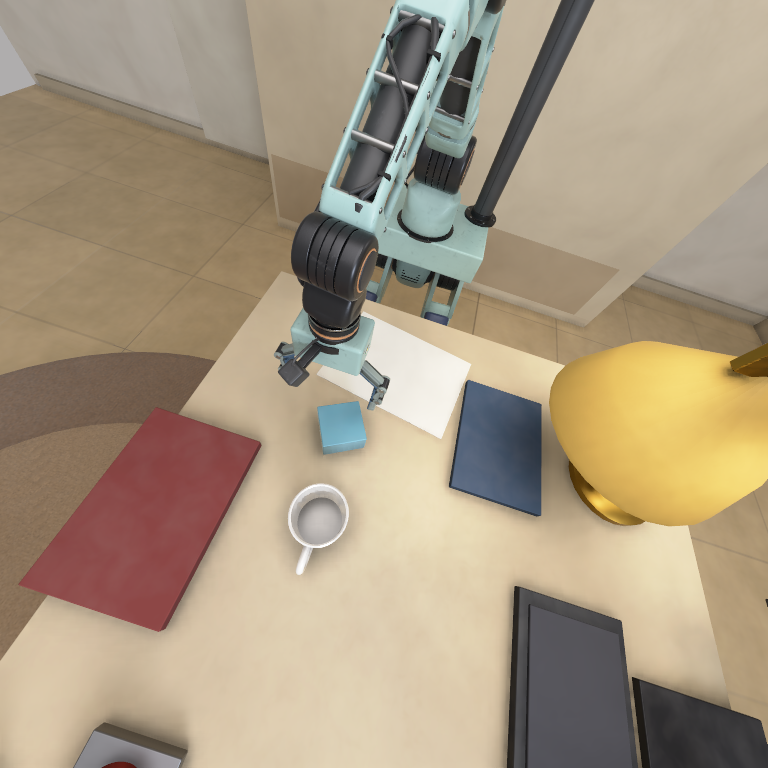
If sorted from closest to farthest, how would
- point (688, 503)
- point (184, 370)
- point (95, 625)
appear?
1. point (688, 503)
2. point (95, 625)
3. point (184, 370)

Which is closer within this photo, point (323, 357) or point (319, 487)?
point (323, 357)

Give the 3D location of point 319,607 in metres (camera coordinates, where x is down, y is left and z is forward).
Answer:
(0.340, 0.098, 0.460)

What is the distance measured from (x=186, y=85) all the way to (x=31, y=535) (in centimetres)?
286.7

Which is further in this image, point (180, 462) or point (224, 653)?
point (180, 462)

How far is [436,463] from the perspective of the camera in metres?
0.602

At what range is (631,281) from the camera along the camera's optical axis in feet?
5.651

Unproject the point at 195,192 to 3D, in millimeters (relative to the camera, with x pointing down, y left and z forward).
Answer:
(-1329, 1308, 2097)

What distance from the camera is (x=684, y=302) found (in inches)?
94.65

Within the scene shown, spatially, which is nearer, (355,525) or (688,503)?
(688,503)

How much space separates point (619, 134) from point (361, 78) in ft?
3.671

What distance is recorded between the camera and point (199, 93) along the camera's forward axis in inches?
83.46

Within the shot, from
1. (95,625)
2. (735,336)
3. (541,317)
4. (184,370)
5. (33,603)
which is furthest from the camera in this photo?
(735,336)

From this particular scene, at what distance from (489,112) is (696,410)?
1.537m

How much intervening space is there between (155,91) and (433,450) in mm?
3326

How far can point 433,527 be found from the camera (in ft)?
1.779

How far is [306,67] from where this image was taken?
1346 mm

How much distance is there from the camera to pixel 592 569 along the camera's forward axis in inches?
21.71

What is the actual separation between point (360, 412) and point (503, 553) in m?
0.360

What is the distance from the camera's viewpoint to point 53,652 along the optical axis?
1.286 ft

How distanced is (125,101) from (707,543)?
470.5cm

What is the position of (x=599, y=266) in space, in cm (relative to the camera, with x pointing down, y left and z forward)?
(-66.2, -121.5, 170.3)

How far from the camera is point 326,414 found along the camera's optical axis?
0.562m
